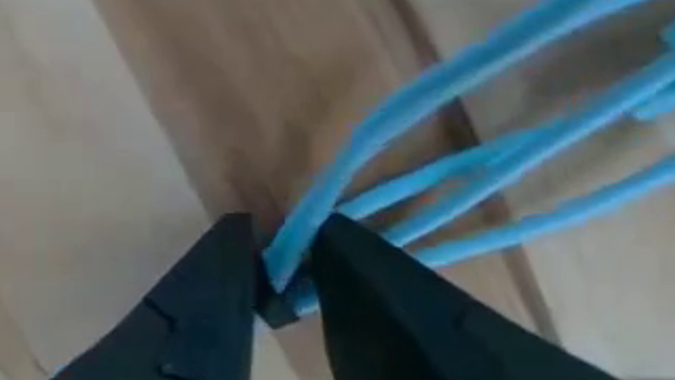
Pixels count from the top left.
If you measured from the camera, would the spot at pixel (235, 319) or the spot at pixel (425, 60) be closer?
spot at pixel (235, 319)

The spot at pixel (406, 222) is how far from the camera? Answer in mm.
112

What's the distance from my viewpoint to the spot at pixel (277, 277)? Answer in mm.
105

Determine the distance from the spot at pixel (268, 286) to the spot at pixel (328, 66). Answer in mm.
35

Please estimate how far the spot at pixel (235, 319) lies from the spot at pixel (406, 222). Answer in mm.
47

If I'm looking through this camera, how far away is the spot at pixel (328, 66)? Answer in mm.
104

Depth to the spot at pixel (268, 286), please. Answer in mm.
105

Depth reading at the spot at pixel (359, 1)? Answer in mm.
100

